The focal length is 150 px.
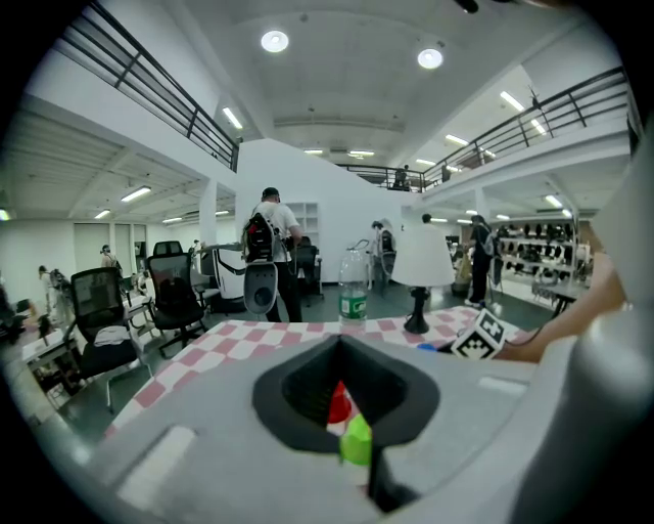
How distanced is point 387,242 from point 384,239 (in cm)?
7.0

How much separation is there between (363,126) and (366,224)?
441.9 cm

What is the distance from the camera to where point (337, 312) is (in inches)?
82.47

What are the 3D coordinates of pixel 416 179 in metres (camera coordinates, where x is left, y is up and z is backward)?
(-2.877, 2.858, -4.728)

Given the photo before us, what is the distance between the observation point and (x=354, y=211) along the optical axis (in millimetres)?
3111

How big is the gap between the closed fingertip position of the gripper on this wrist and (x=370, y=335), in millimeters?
441

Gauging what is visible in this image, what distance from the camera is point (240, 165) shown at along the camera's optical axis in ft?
9.136

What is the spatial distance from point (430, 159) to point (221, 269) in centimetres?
862.2

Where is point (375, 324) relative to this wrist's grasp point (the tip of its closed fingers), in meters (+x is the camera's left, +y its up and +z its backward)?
(-0.145, -0.194, -0.441)

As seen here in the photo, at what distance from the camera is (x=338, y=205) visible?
3043 millimetres

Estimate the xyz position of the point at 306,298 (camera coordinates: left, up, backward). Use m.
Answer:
(0.503, -0.662, -2.588)

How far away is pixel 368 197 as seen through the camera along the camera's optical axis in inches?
123.59

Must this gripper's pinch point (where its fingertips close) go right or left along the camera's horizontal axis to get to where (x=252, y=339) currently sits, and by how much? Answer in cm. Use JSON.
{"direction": "left", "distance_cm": 28.2}

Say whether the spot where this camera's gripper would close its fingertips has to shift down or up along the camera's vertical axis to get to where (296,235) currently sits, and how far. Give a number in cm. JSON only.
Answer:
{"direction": "up", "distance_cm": 27.2}

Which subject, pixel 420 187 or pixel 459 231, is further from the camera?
pixel 459 231

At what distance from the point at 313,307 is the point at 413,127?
21.252 feet

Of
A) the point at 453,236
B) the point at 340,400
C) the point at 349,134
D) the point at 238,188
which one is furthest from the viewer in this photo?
the point at 453,236

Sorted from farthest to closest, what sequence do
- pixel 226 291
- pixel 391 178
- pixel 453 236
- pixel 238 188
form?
pixel 453 236
pixel 391 178
pixel 238 188
pixel 226 291

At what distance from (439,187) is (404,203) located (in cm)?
125.6

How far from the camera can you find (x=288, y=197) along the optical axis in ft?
9.551

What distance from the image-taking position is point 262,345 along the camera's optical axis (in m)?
0.418

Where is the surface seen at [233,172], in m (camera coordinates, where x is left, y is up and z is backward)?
(2.175, 1.877, -2.677)

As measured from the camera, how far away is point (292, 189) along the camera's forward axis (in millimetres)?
2903

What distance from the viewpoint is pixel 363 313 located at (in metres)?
0.434

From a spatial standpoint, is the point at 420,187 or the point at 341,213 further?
the point at 420,187

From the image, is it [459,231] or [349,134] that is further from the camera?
[459,231]

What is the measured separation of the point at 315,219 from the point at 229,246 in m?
1.642
